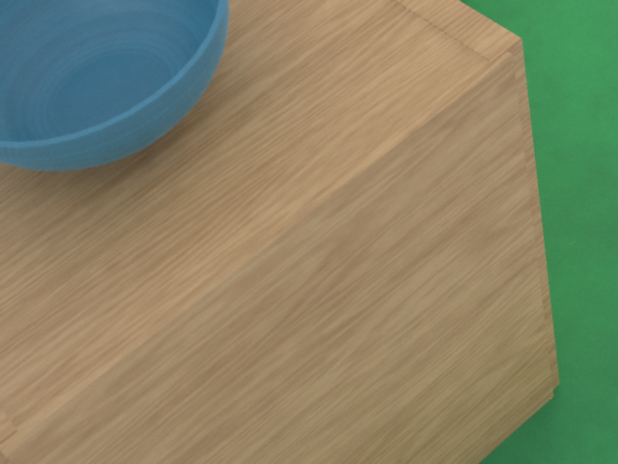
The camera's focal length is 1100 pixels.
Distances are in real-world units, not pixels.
Operator: How far is the spot at pixel [217, 280] from the spot at pixel [569, 335]?
Robot: 35.7cm
Operator: How far is the spot at pixel [216, 304] from the spot at pixel [392, 462]?
Robot: 21.3cm
Operator: How far is the spot at pixel [180, 429] from the spot at pixel [535, 261]?
Robot: 21.8cm
Operator: Give the depth of the spot at pixel [180, 429] relative to the camera.
Robot: 46.2cm
Operator: how far away is the spot at pixel [216, 304] from the camera in this shot
Robot: 43.1cm
Operator: The spot at pixel [569, 335] — depth?
Robot: 71.5cm
Operator: How far is the spot at pixel [392, 462] from me, looking through this camera?
Robot: 60.3cm
Operator: How much farther than the spot at pixel [217, 280] is the spot at pixel [535, 261] from the camera?
Robot: 15.1cm
